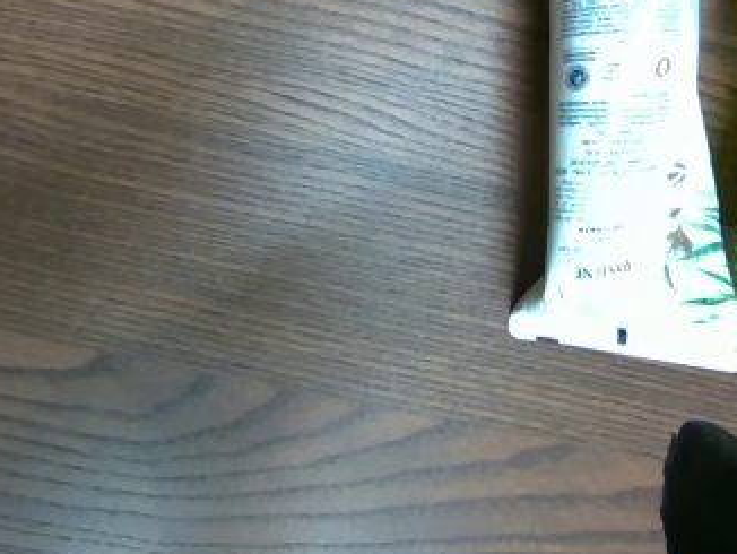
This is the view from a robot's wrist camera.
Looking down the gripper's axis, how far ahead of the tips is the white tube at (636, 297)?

0.132 m

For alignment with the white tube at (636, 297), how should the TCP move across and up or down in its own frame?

right 0.120 m, then down 0.062 m

